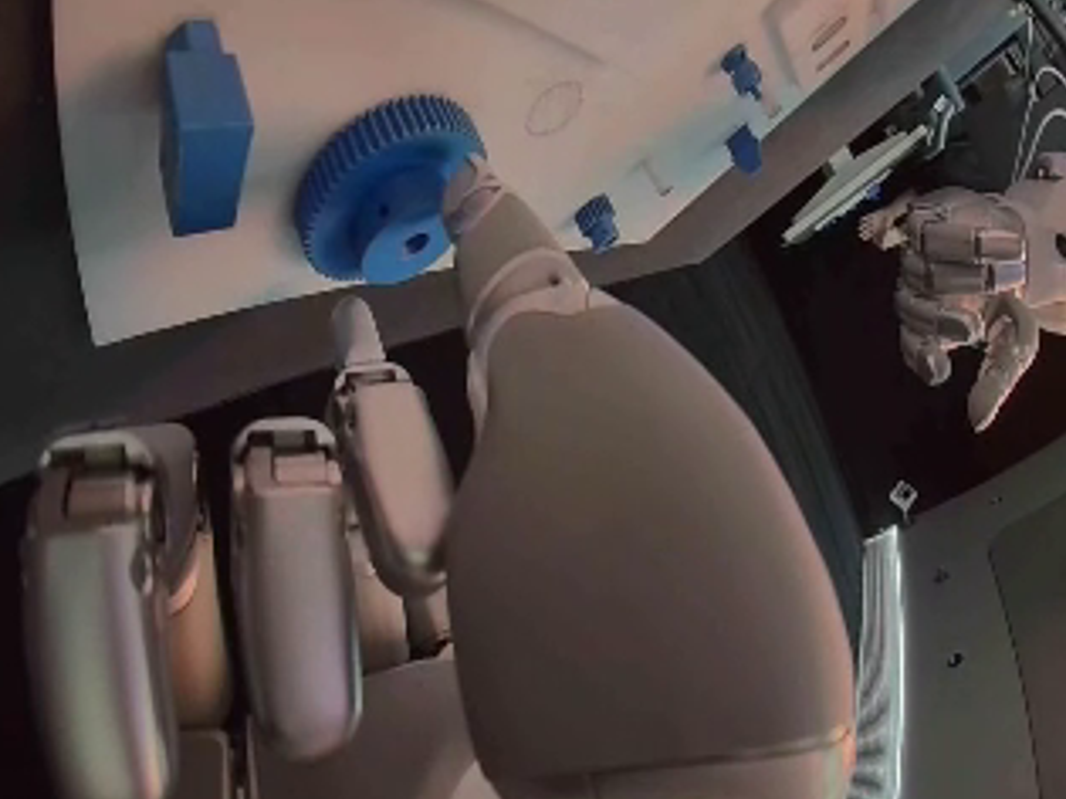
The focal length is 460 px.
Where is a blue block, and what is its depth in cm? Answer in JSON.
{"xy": [201, 130], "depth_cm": 5.6}
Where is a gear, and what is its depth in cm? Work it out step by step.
Pixel: (384, 187)
Endpoints: (350, 279), (418, 95)
Apparent size = sqrt((418 - 350)**2 + (279 - 95)**2) = 196 px
Real size ~ 5.0 cm
Depth = focal length * real size / apparent size = 460 * 5.0 / 196 = 11.7 cm
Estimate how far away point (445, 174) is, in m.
0.121
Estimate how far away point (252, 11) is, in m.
0.067
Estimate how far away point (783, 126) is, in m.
0.297
